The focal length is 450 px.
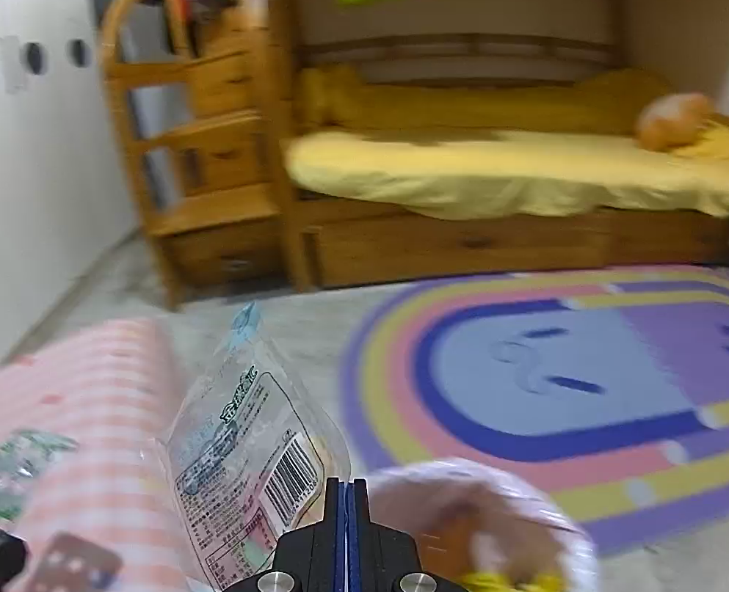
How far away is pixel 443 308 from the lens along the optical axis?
1215 millimetres

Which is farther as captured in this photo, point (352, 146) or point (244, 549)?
point (352, 146)

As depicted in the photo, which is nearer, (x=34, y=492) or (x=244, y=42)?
(x=34, y=492)

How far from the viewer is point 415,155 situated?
1.27 meters

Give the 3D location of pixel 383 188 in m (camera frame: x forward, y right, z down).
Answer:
(1.216, 0.053, -0.294)

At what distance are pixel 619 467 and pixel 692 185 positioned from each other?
1079 millimetres

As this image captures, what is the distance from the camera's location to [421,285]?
4.400 feet

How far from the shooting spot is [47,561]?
18.6cm

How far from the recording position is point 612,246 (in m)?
1.31

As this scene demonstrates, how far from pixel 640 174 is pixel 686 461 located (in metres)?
0.94

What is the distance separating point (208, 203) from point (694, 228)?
167.7 centimetres

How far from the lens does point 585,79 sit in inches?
89.53

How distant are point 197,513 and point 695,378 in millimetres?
1096

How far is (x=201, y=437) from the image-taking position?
0.19 metres

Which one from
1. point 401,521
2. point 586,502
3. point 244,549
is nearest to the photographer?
point 244,549

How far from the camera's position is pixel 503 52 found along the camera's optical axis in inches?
90.52

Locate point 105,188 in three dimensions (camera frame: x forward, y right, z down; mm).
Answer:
(2004, -1293, -605)
